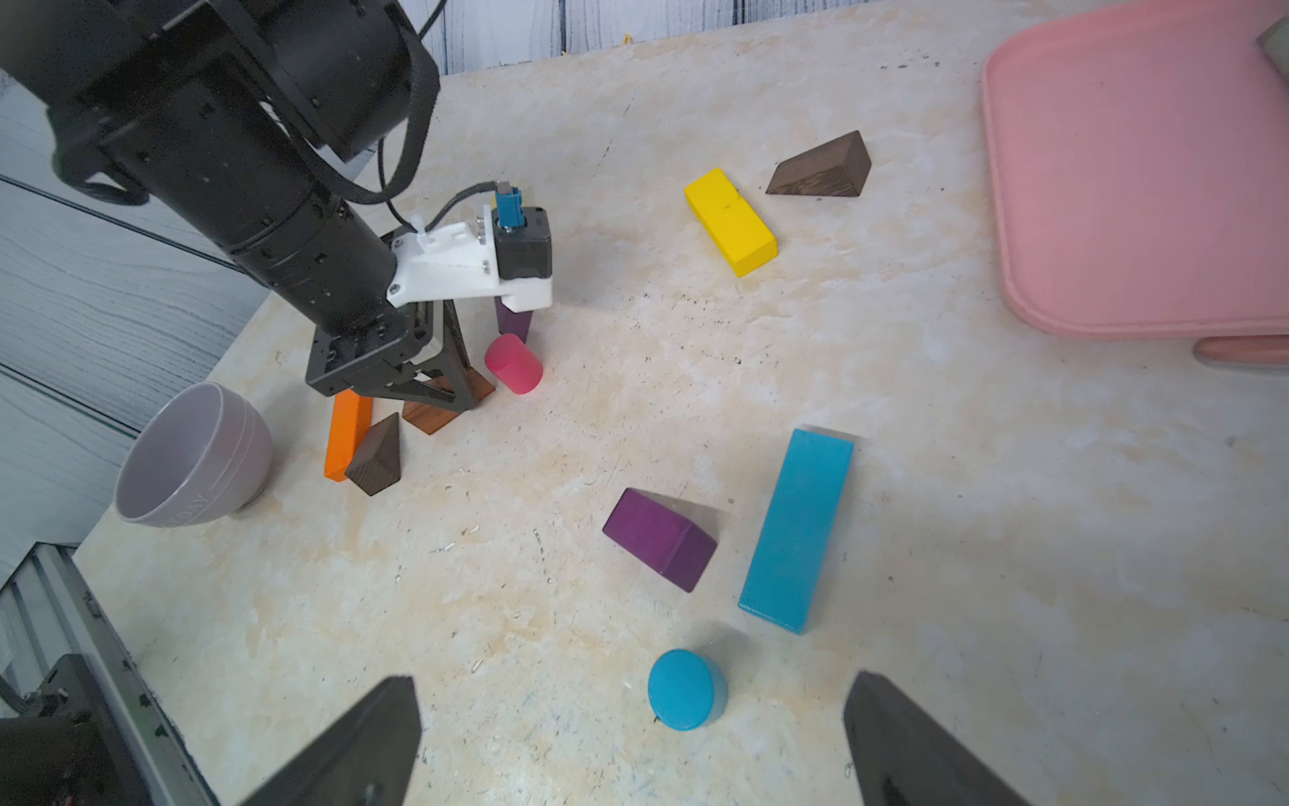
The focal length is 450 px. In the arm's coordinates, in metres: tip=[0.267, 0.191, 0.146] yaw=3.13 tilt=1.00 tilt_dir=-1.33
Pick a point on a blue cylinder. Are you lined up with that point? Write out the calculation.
Blue cylinder: pixel (688, 690)
Spot straight below the gripper: (745, 689)
Offset right in the picture ≈ -0.018 m
Offset up in the picture ≈ 0.000 m
Picture right, in the arm's axes = (cos(yaw), sin(yaw)) = (cos(3.13), sin(3.13)) = (-1.000, 0.012)
Picture up, in the arm's axes = (-sin(yaw), cos(yaw)) = (-0.012, -1.000)
Move = offset right · picture right + offset up · picture up = -0.018 · (-1.000, 0.012) + 0.000 · (-0.012, -1.000) = (0.018, 0.000) m
Target = tip + move = (0.267, 0.191) + (0.018, 0.000) = (0.285, 0.191) m
Length of the move = √(0.018² + 0.000²) = 0.018 m
Lined up (within 0.02 m)? 0.018 < 0.02, so yes
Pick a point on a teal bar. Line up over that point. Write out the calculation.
Teal bar: pixel (796, 530)
Spot straight below the gripper: (745, 689)
Offset right in the picture ≈ 0.033 m
Offset up in the picture ≈ 0.062 m
Picture right, in the arm's axes = (cos(yaw), sin(yaw)) = (cos(3.13), sin(3.13)) = (-1.000, 0.012)
Picture up, in the arm's axes = (-sin(yaw), cos(yaw)) = (-0.012, -1.000)
Move = offset right · picture right + offset up · picture up = 0.033 · (-1.000, 0.012) + 0.062 · (-0.012, -1.000) = (-0.034, -0.062) m
Target = tip + move = (0.267, 0.191) + (-0.034, -0.062) = (0.233, 0.129) m
Length of the move = √((-0.034)² + (-0.062)²) = 0.071 m
Lined up to begin with (within 0.02 m)? 0.071 ≥ 0.02, so no
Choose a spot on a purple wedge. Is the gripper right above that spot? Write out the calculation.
Purple wedge: pixel (658, 538)
Spot straight below the gripper: (745, 689)
Offset right in the picture ≈ -0.034 m
Offset up in the picture ≈ 0.063 m
Picture right, in the arm's axes = (cos(yaw), sin(yaw)) = (cos(3.13), sin(3.13)) = (-1.000, 0.012)
Picture up, in the arm's axes = (-sin(yaw), cos(yaw)) = (-0.012, -1.000)
Move = offset right · picture right + offset up · picture up = -0.034 · (-1.000, 0.012) + 0.063 · (-0.012, -1.000) = (0.033, -0.063) m
Target = tip + move = (0.267, 0.191) + (0.033, -0.063) = (0.300, 0.128) m
Length of the move = √(0.033² + (-0.063)²) = 0.071 m
Lined up (within 0.02 m)? 0.071 ≥ 0.02, so no
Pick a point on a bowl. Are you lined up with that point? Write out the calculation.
Bowl: pixel (238, 453)
Spot straight below the gripper: (745, 689)
Offset right in the picture ≈ -0.370 m
Offset up in the picture ≈ 0.148 m
Picture right, in the arm's axes = (cos(yaw), sin(yaw)) = (cos(3.13), sin(3.13)) = (-1.000, 0.012)
Picture up, in the arm's axes = (-sin(yaw), cos(yaw)) = (-0.012, -1.000)
Move = offset right · picture right + offset up · picture up = -0.370 · (-1.000, 0.012) + 0.148 · (-0.012, -1.000) = (0.368, -0.152) m
Target = tip + move = (0.267, 0.191) + (0.368, -0.152) = (0.635, 0.039) m
Length of the move = √(0.368² + (-0.152)²) = 0.398 m
Lined up (within 0.02 m)? 0.398 ≥ 0.02, so no
